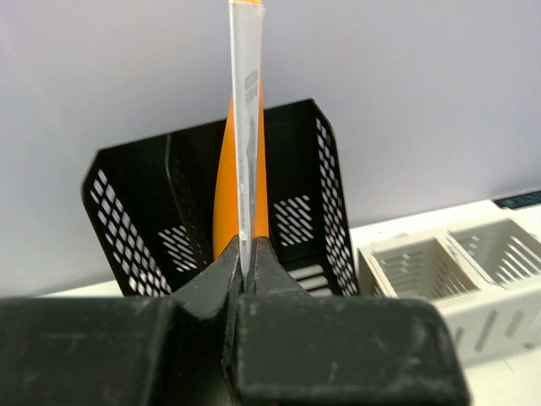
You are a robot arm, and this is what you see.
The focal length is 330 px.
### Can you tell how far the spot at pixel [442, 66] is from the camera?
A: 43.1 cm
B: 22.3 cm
A

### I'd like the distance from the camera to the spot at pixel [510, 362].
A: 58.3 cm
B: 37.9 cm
B

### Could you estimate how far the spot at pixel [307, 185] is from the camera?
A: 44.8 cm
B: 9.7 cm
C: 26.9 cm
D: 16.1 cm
A

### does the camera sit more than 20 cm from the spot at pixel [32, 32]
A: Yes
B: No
A

